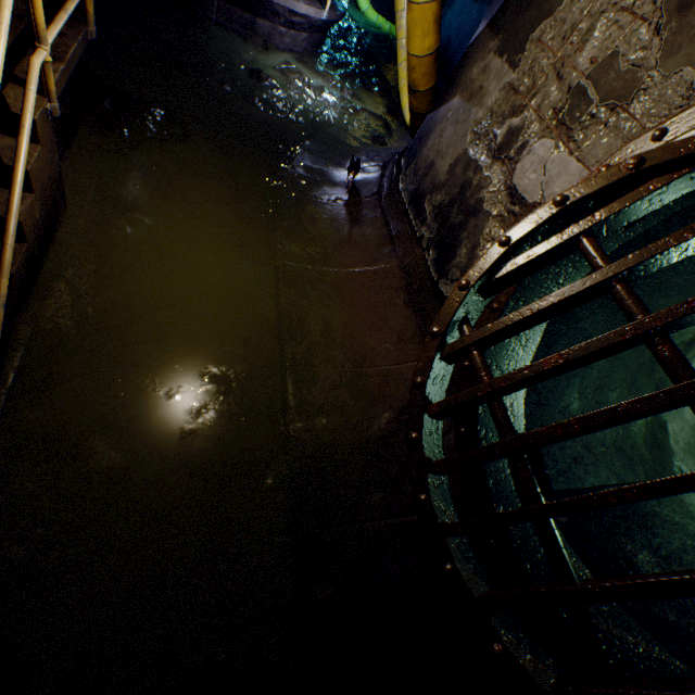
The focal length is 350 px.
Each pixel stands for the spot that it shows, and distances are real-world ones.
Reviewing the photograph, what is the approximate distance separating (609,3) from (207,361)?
3714 mm

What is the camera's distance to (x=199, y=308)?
9.80 feet

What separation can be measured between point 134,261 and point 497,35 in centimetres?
383

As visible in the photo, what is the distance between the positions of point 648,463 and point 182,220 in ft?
17.2

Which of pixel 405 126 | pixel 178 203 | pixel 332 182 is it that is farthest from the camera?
pixel 405 126

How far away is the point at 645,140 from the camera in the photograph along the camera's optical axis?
1.83 m

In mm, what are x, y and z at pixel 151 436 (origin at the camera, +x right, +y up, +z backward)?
(-1301, -587, -2307)

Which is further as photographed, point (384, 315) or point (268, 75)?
point (268, 75)

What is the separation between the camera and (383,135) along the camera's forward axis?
6.57 m

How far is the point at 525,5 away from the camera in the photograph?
292cm

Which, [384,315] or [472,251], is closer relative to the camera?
[472,251]

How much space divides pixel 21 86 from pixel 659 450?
242 inches

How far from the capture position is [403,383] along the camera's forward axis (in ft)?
10.3

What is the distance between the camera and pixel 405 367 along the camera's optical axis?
3.21 metres

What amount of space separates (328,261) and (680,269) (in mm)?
3038

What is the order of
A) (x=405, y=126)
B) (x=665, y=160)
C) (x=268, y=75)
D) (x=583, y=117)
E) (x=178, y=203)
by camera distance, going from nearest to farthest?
(x=665, y=160) < (x=583, y=117) < (x=178, y=203) < (x=268, y=75) < (x=405, y=126)

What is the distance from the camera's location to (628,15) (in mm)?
2164

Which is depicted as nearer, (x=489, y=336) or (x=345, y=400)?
(x=489, y=336)

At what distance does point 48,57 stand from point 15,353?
1720 mm

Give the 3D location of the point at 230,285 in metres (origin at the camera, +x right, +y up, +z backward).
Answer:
(-1.10, 0.59, -3.28)

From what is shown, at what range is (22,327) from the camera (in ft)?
7.18

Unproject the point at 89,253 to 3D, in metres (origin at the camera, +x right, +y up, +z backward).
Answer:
(-2.08, 0.76, -2.80)

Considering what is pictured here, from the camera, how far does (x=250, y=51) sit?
5.88 metres
